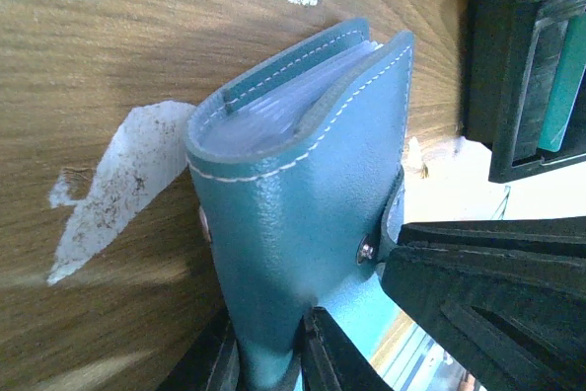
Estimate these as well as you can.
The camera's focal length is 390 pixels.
<question>need to line the fingers up with the green-teal block seen at (566, 80), which way, left or right? Reply in plain English.</question>
<answer>Aligning the TCP with the green-teal block seen at (566, 80) requires a shift to the right.</answer>
<question>Does the teal card holder seen at (290, 198) lie closer than 7 cm to the tips of the claw?</question>
<answer>Yes.</answer>
<question>How far ahead along the tool axis is the green-teal block seen at (566, 80) from the TCP in cm? Reply in plain English.</question>
<answer>Along the gripper's pointing direction, the green-teal block seen at (566, 80) lies ahead of the fingertips by 13.0 cm.</answer>
<question>How much higher or lower than the tool line is the green-teal block seen at (566, 80), as seen by the wrist camera in cm? Reply in plain English.</question>
<answer>From the hand camera's perspective, the green-teal block seen at (566, 80) is offset from the gripper centerline by 4.0 cm up.</answer>
